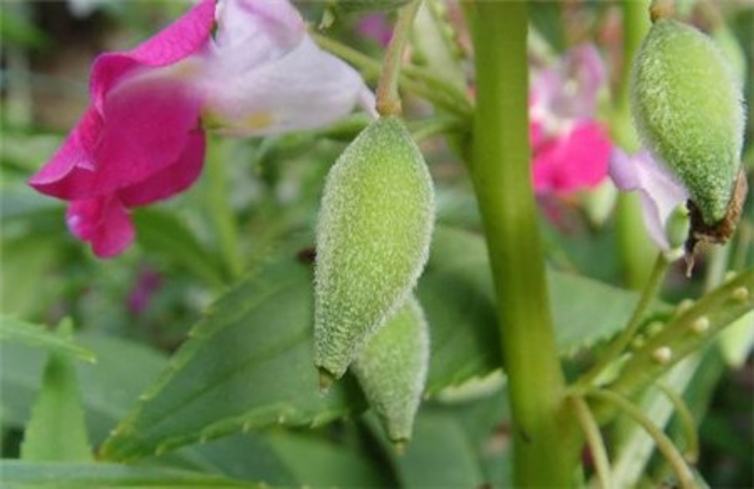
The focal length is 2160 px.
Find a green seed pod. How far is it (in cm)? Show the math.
Pixel: (369, 241)
Opposite edges: (325, 382), (399, 121)
Apparent size = sqrt((399 - 325)^2 + (382 - 121)^2) = 271 px
Actual size ≈ 1.9 cm
Depth = focal length * actual size / apparent size = 2160 * 1.9 / 271 = 15.1 cm
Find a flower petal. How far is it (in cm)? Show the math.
Pixel: (285, 94)
Opposite edges: (205, 113), (361, 79)
Apparent size = sqrt((361 - 205)^2 + (113 - 79)^2) = 160 px
Actual size ≈ 1.3 cm
Depth = focal length * actual size / apparent size = 2160 * 1.3 / 160 = 17.6 cm
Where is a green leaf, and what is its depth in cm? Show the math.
Pixel: (278, 349)
Opposite edges: (108, 439), (625, 293)
Apparent size = sqrt((625 - 108)^2 + (439 - 293)^2) = 537 px
Actual size ≈ 4.4 cm
Depth = focal length * actual size / apparent size = 2160 * 4.4 / 537 = 17.7 cm
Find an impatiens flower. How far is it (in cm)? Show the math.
Pixel: (568, 124)
Opposite edges: (565, 191), (572, 49)
Apparent size = sqrt((572 - 565)^2 + (191 - 49)^2) = 142 px
Actual size ≈ 1.9 cm
Depth = focal length * actual size / apparent size = 2160 * 1.9 / 142 = 28.9 cm
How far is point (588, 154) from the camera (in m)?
0.266
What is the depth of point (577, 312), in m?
0.190
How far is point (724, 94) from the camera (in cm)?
14.9
